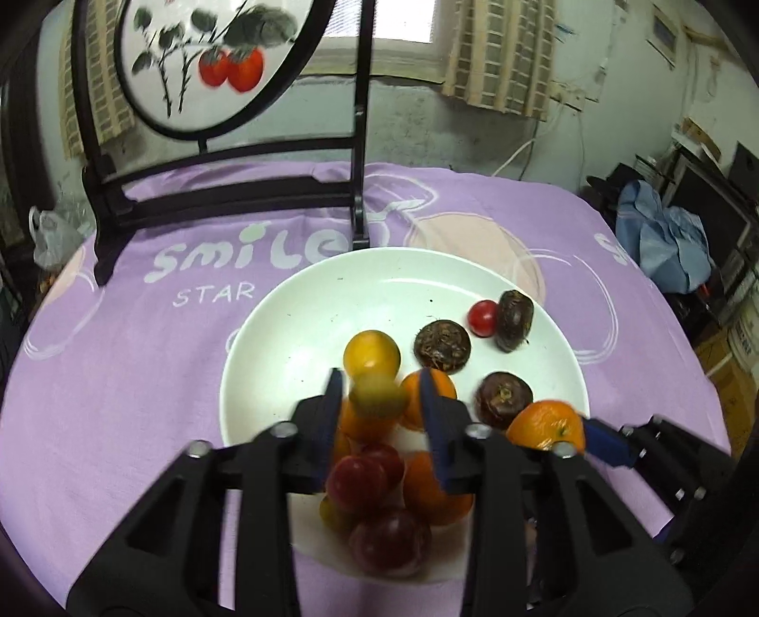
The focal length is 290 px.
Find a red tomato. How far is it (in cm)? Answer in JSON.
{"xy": [480, 318], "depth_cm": 22.1}
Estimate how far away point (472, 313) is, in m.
0.227
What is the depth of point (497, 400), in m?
0.172
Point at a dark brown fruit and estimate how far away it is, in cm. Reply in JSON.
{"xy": [441, 345], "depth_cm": 20.1}
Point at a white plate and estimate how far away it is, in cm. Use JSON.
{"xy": [293, 337], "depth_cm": 21.4}
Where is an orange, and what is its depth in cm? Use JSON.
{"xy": [425, 498], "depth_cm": 11.5}
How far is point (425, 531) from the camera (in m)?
0.103
